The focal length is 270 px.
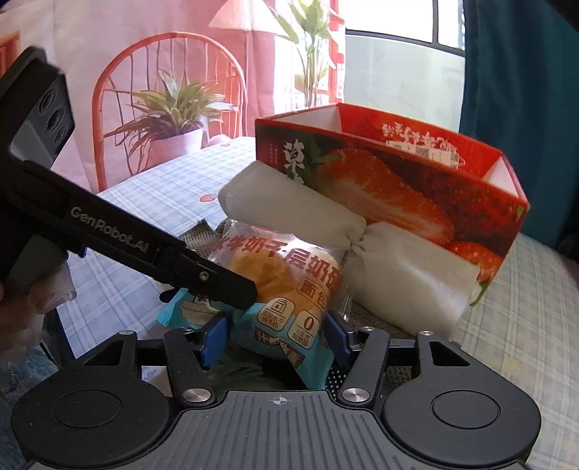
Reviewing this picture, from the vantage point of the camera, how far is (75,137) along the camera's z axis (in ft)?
1.249

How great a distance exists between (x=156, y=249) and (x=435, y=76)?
6.889ft

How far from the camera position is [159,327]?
0.737ft

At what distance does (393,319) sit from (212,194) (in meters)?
0.333

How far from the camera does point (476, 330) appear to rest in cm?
20.7

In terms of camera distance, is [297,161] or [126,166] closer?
[297,161]

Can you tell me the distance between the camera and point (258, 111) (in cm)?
69.8

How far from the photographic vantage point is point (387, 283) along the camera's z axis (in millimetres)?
185

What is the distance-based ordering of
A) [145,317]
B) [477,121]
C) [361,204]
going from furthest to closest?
[477,121]
[361,204]
[145,317]

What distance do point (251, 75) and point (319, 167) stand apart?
1.743ft

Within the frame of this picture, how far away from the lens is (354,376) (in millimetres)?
65

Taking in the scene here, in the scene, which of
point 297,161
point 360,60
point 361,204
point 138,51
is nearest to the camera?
point 361,204

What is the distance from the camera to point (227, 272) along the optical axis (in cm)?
13.6

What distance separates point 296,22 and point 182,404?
0.925 m

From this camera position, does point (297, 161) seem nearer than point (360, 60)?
Yes

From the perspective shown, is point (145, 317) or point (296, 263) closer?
point (296, 263)

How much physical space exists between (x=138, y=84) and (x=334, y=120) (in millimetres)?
402

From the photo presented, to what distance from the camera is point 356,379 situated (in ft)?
0.206

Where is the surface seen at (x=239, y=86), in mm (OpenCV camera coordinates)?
(-97, -438, 607)

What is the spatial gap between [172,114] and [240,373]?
0.566m

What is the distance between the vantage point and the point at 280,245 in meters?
0.162

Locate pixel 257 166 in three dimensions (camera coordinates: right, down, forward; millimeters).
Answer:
(-22, -99, 297)

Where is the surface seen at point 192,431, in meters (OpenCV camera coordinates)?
(-0.017, 0.036, 0.045)
